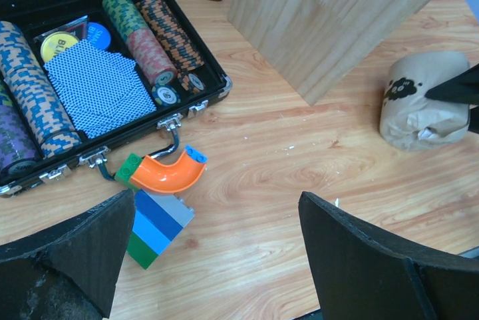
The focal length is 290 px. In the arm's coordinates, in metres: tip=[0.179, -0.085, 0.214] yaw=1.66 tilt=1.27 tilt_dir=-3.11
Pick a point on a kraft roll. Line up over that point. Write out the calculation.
Kraft roll: at (424, 123)
Going straight down, the gripper lands at: (178, 239)
Error right in the image ~ 0.327 m
Error up in the image ~ 0.163 m
Image right, in the arm's axes = (cos(yaw), sin(yaw)) = (cos(1.66), sin(1.66)) = (-0.089, 0.996)
Image up, in the arm's axes = (-sin(yaw), cos(yaw)) = (-0.996, -0.089)
Move = error right * image right + error up * image up = 0.327 * (-0.089, 0.996) + 0.163 * (-0.996, -0.089) = (-0.191, 0.311) m
New position = tip + move = (0.179, -0.085) + (-0.191, 0.311) = (-0.012, 0.226) m
Length of the move = sqrt((-0.191)**2 + 0.311**2) = 0.365 m
Already lined up (within 0.02 m)? 0.365 >= 0.02, so no
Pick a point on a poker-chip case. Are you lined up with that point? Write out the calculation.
Poker-chip case: at (36, 16)
Going straight down, the gripper lands at: (178, 239)
Error right in the image ~ -0.200 m
Error up in the image ~ 0.261 m
Image right, in the arm's axes = (cos(yaw), sin(yaw)) = (cos(1.66), sin(1.66)) = (-0.089, 0.996)
Image up, in the arm's axes = (-sin(yaw), cos(yaw)) = (-0.996, -0.089)
Move = error right * image right + error up * image up = -0.200 * (-0.089, 0.996) + 0.261 * (-0.996, -0.089) = (-0.242, -0.222) m
New position = tip + move = (0.179, -0.085) + (-0.242, -0.222) = (-0.063, -0.307) m
Length of the move = sqrt((-0.242)**2 + (-0.222)**2) = 0.328 m
Lined up (within 0.02 m)? 0.328 >= 0.02, so no
